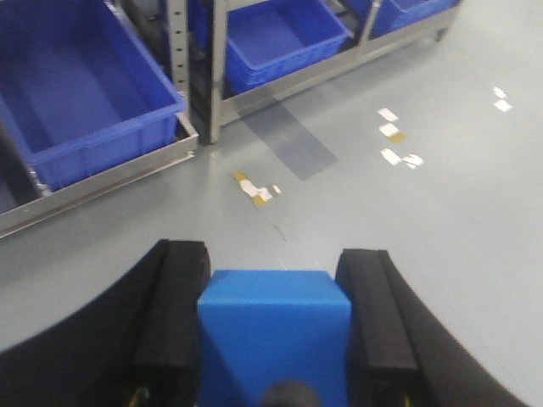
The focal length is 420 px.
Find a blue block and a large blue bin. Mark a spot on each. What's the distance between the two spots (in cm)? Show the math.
Blue block: at (276, 326), depth ≈ 10.1 cm
Large blue bin: at (106, 109), depth ≈ 99.6 cm
Difference across the image ≈ 42.7 cm
Depth difference = 99.6 − 10.1 = 89.5 cm
Total distance = √(difference across the image² + depth difference²) = √(42.7² + 89.5²) = 99.2 cm
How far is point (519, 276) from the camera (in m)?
1.359
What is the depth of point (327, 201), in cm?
131.2
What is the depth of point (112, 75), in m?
1.020
